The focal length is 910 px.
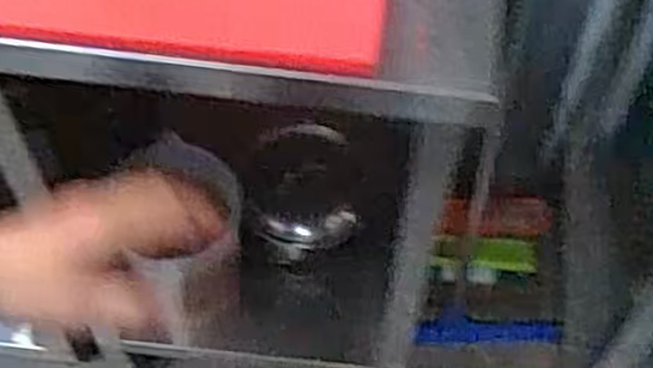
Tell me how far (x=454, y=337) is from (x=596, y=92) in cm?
45.5

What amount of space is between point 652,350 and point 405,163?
0.49 m

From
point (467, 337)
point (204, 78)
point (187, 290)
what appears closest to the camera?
point (204, 78)

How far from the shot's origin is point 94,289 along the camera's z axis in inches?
19.96

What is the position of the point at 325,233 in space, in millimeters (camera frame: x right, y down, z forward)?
(0, 71, 1332)

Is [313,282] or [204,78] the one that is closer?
[204,78]

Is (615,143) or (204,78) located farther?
(615,143)

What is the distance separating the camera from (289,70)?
0.73 metres

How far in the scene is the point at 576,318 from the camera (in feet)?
4.76

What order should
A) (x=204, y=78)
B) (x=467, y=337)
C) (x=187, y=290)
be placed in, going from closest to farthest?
(x=204, y=78), (x=187, y=290), (x=467, y=337)

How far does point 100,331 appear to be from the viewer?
51.54 inches

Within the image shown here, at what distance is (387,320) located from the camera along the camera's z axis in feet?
4.30

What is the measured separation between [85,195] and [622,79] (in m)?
0.96

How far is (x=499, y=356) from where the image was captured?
57.67 inches

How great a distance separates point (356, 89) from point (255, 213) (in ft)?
2.04

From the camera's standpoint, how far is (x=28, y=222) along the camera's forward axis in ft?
1.77

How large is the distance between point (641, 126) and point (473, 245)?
13.43 inches

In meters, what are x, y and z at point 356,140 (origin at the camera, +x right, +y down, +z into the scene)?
(0.045, -0.063, 1.329)

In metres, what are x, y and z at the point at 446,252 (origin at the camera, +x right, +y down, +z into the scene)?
(0.201, 0.114, 1.511)

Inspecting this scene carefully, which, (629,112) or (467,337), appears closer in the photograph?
(629,112)

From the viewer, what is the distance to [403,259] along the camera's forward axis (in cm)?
132.3

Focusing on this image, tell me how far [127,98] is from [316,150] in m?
0.27

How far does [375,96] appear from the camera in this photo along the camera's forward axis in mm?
732
